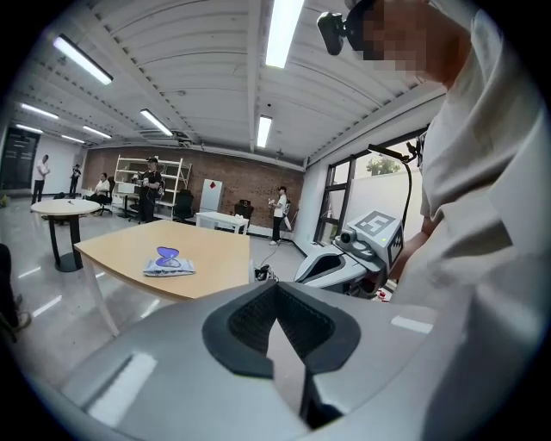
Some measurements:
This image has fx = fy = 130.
[request] Determine whether pixel [333, 105] is located at a distance greater than 3 m from the camera. Format: JSON
[reply] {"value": false}
[request] What distance separates pixel [201, 234] from the camera? Use m. Format: JSON
[reply] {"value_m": 1.09}
[request] In this image, which is closer: pixel [221, 158] or pixel [361, 183]? Format: JSON
[reply] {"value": "pixel [361, 183]"}
[request] Say how far pixel [213, 166] is from pixel [256, 177]. Use m. Format: JSON
[reply] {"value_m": 1.53}
[request] Checking: how far is pixel [347, 117] from pixel [333, 105]? Use m. Format: JSON
[reply] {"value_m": 0.38}
[request] What's nearer the camera in this picture, pixel [347, 117] or pixel [213, 166]? Format: JSON
[reply] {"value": "pixel [347, 117]"}
